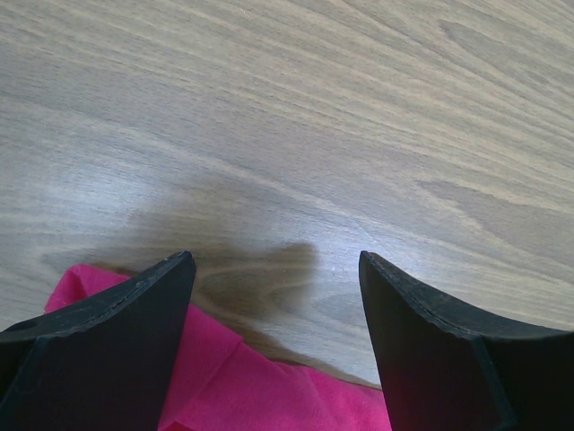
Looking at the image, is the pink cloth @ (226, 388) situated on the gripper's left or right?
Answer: left
